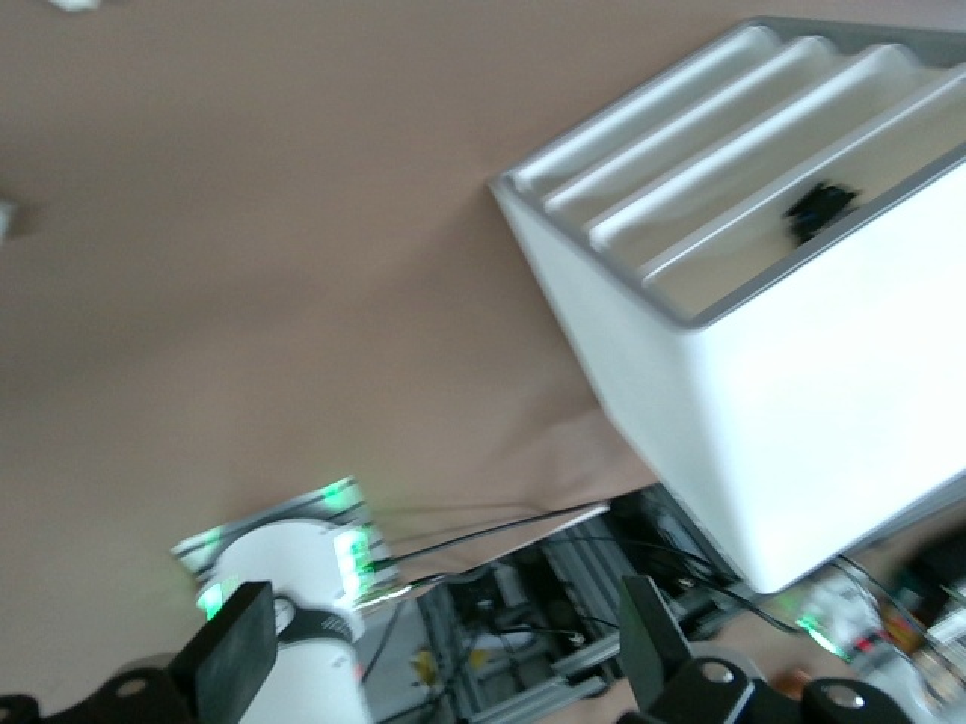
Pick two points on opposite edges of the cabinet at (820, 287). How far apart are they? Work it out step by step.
Real span ≈ 43.5 cm
Endpoints: (693, 56), (933, 492)
Apparent span = √((933 - 693)² + (492 - 56)²) = 498 px
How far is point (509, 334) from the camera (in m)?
0.621
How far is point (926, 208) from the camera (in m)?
0.299
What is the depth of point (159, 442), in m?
0.540
